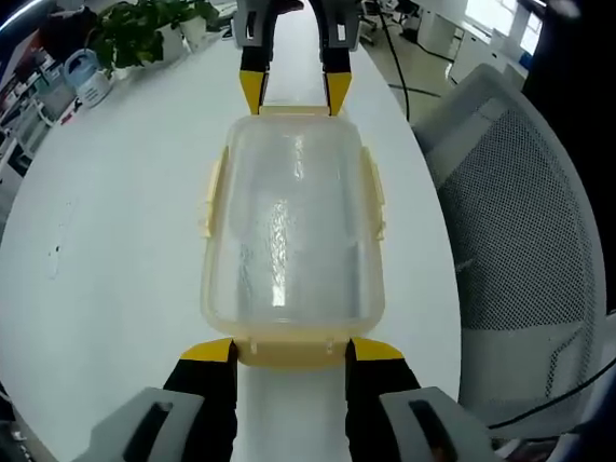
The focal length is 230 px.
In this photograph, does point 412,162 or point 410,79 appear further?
point 410,79

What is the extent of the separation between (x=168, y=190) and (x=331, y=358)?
268 mm

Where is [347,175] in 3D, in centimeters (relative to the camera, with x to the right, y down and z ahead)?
(3.8, -5.3, 21.0)

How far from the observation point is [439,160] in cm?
28.9

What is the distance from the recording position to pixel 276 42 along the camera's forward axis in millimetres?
448

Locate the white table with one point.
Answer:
[101,254]

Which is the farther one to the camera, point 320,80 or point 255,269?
point 320,80

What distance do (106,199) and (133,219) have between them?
9.3cm

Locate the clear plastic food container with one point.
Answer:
(290, 231)

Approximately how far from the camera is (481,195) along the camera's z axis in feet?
0.738

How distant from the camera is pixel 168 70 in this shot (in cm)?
41.6

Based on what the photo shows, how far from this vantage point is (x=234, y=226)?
0.187 meters

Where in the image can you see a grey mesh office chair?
[522, 209]

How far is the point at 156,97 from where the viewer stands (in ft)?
1.168

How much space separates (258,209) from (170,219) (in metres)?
0.125

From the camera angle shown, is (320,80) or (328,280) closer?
(328,280)

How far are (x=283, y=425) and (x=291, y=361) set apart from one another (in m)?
0.118

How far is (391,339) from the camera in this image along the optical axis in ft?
0.620

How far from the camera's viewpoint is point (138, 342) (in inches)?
6.93

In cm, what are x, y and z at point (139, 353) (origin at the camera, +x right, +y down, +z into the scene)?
(-18.2, 13.3, 17.1)
